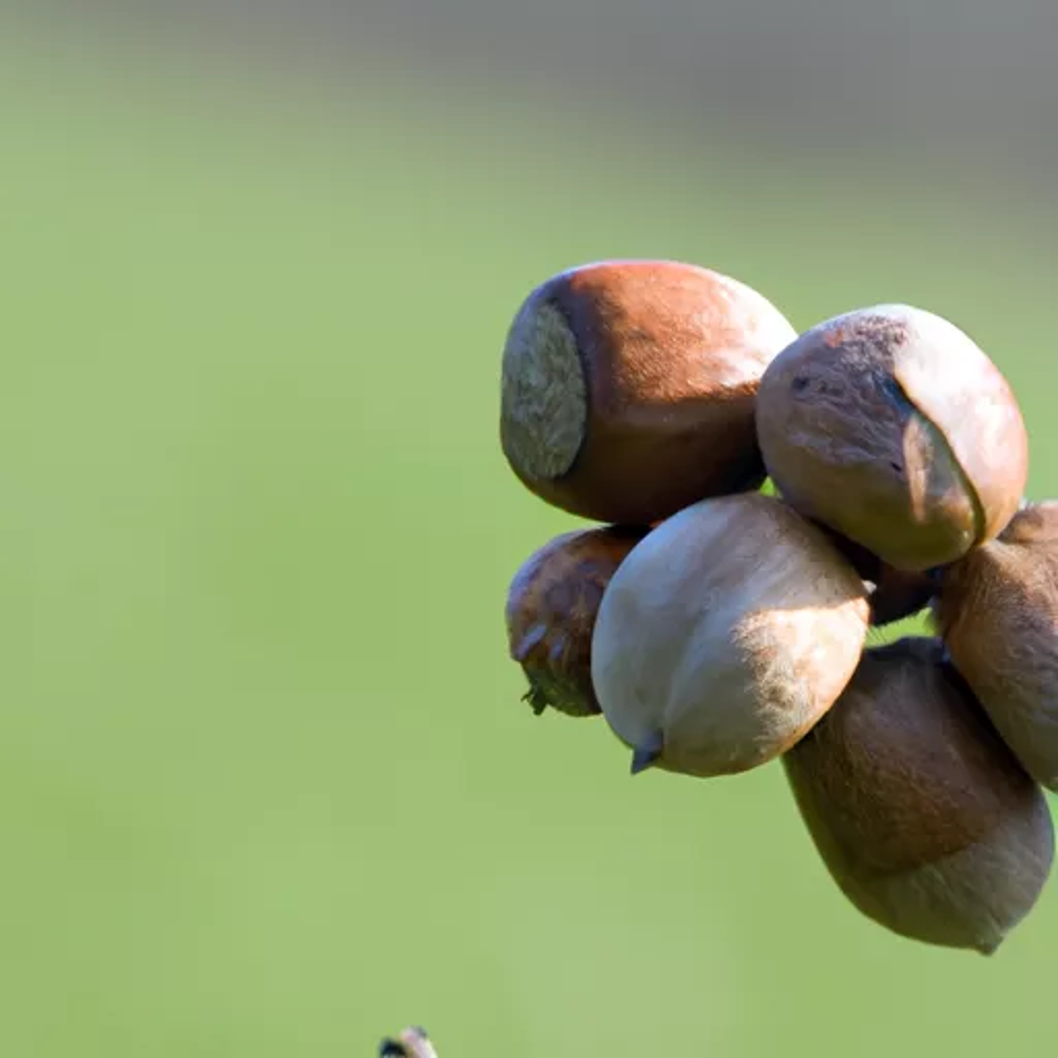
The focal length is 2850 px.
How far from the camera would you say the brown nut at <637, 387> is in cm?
The range from the camera to the brown nut at <637, 387> is 18.4 centimetres.
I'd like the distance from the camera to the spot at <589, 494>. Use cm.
In this image, the depth of the spot at <589, 494> is roughly 18.8 centimetres.
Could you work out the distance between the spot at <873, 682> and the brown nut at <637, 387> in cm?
A string stretched from the spot at <873, 682> to the brown nut at <637, 387> would measure 2.4 centimetres.
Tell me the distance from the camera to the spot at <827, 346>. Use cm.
The image puts the spot at <827, 346> at a depth of 17.6 centimetres.
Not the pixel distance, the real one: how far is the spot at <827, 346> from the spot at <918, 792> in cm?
The estimated distance from the spot at <918, 792> to the spot at <827, 346> is 2.9 centimetres.
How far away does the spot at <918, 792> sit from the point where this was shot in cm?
From the lens, the spot at <918, 792> is about 18.0 centimetres away.
